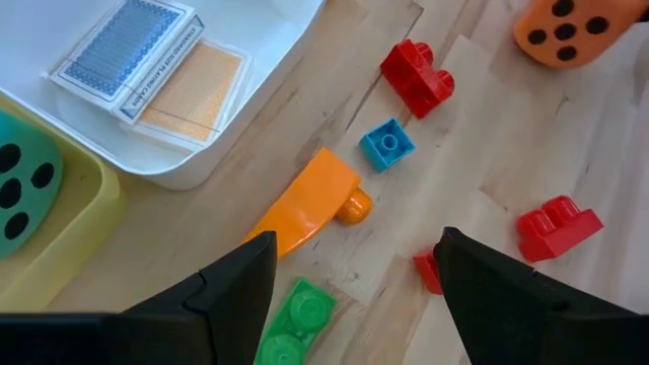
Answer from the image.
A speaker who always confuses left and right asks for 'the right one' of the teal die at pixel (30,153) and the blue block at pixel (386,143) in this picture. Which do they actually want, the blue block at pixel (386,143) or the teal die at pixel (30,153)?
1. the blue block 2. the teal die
2
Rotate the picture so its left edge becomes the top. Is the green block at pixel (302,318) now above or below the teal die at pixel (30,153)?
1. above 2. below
2
